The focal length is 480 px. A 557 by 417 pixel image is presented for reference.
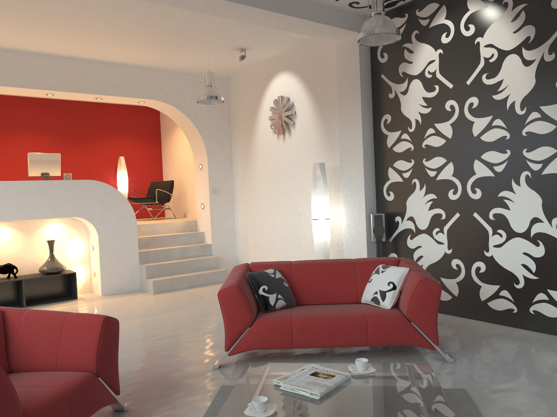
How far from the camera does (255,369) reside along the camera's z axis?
9.97 feet

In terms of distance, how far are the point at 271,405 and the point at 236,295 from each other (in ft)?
4.79

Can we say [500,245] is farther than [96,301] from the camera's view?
No

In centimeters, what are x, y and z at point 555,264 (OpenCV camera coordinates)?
(249, 50, 434)

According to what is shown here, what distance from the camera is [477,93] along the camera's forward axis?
485 cm

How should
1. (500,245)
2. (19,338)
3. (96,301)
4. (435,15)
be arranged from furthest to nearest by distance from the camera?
(96,301) > (435,15) > (500,245) > (19,338)

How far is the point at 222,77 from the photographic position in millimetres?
8475

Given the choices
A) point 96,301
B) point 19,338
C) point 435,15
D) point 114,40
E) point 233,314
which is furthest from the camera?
point 96,301

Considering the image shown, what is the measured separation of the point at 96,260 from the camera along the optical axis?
24.0 feet

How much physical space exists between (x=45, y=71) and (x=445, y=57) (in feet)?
17.3

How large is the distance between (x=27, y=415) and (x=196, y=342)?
92.8 inches

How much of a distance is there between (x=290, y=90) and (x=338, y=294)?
3.78 metres

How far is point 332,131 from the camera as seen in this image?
6533 mm

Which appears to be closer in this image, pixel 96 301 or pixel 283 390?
pixel 283 390

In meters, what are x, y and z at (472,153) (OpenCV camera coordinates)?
(1.98, -0.56, 4.92)

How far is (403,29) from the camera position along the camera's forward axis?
5.51 meters

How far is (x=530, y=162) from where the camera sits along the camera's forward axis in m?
4.47

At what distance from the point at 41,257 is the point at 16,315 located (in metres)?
4.40

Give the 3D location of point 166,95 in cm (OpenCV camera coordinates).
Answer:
(-182, -184, 783)

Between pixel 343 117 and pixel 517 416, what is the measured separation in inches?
159

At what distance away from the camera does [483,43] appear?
477 cm

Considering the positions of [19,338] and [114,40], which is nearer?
[19,338]

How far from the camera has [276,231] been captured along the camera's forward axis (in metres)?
7.65
